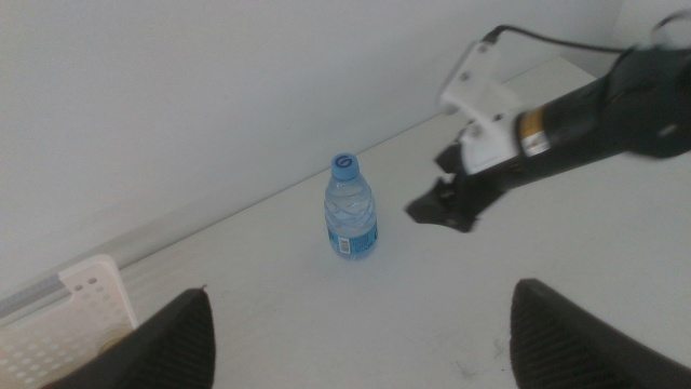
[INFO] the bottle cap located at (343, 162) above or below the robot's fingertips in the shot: Above.
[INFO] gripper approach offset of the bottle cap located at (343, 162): 42.7 centimetres.
